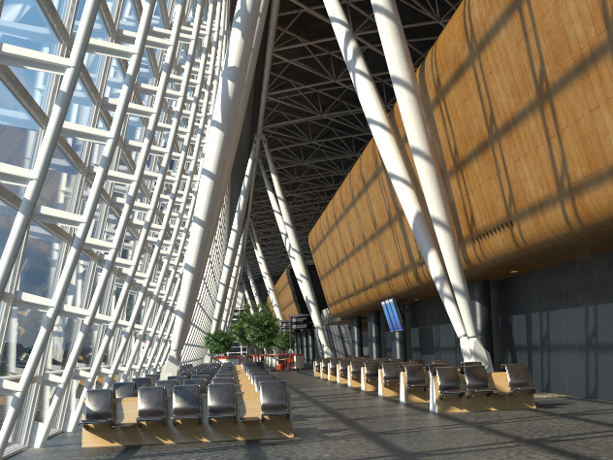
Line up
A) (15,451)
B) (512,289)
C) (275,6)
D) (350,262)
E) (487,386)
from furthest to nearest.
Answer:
(350,262) > (275,6) > (512,289) > (487,386) > (15,451)

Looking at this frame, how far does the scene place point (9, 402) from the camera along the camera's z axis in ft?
37.6

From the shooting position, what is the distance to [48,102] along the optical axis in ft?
35.4

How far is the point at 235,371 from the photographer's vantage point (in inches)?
1102

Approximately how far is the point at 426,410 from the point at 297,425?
137 inches

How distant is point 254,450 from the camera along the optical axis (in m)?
11.4

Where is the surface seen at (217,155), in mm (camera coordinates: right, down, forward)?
(-2088, -1720, 20211)

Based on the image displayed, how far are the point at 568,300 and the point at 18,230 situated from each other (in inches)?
582

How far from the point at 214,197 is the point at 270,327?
110 ft

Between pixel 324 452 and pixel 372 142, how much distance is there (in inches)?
714

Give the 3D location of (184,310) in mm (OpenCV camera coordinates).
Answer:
(-2945, 1933, 20480)

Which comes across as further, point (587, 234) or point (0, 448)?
point (587, 234)

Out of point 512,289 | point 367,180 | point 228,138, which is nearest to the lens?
point 228,138

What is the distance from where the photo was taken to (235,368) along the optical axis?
111 feet

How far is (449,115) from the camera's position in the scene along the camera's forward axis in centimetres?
1969

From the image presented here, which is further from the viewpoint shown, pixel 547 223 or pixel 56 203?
pixel 547 223

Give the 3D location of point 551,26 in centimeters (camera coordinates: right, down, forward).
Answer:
(374, -308, 1390)

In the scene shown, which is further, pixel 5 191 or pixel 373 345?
pixel 373 345

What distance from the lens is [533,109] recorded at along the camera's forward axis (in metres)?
15.3

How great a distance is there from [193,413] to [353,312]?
30631 mm

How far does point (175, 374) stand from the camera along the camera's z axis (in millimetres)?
20609

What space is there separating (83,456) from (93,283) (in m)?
5.09

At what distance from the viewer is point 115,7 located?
13789 millimetres
